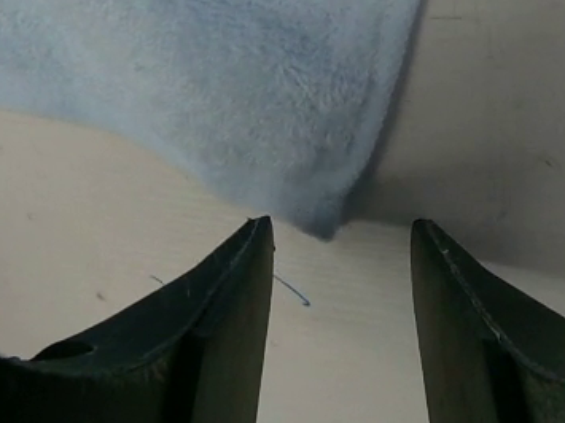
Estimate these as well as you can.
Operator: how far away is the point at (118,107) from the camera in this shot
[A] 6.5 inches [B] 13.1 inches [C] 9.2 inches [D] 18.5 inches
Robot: [A]
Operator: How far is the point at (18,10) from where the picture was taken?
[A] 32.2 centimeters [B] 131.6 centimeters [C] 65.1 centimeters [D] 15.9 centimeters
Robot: [D]
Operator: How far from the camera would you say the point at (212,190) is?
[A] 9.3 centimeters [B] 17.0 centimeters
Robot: [B]
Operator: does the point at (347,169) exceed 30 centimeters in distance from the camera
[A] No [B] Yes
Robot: [A]
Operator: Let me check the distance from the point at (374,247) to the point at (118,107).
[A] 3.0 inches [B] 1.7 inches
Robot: [A]
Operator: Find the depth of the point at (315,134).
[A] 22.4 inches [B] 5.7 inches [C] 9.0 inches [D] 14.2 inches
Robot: [B]
